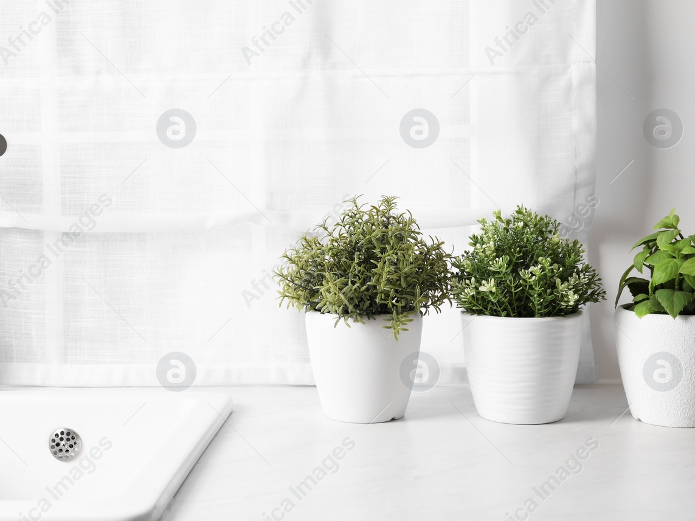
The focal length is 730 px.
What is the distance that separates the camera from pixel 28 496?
978mm

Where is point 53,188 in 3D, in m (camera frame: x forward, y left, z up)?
(1.12, 0.46, 0.11)

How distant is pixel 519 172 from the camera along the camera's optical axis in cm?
110

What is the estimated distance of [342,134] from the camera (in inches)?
43.5

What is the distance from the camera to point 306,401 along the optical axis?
1.06 m

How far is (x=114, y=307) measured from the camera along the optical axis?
3.75 feet

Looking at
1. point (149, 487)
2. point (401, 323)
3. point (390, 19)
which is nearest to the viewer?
point (149, 487)

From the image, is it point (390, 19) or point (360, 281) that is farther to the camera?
point (390, 19)

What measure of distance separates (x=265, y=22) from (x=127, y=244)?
403 millimetres

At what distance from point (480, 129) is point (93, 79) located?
59 centimetres

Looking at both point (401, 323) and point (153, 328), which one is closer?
point (401, 323)

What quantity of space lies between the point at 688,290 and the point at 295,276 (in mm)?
484

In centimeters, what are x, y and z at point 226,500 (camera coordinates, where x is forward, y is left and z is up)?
(69, 12, -23)

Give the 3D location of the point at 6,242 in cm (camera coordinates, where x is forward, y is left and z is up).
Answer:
(113, 54, 3)

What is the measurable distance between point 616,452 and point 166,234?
2.30 ft

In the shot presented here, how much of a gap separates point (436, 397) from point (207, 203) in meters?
0.45

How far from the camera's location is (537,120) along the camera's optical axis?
1.09 meters

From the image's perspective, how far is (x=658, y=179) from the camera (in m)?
1.14

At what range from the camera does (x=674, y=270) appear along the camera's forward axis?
916 millimetres

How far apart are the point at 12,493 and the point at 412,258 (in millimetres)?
630

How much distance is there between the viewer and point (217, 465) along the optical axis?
79cm

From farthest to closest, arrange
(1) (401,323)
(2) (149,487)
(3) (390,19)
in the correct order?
(3) (390,19)
(1) (401,323)
(2) (149,487)
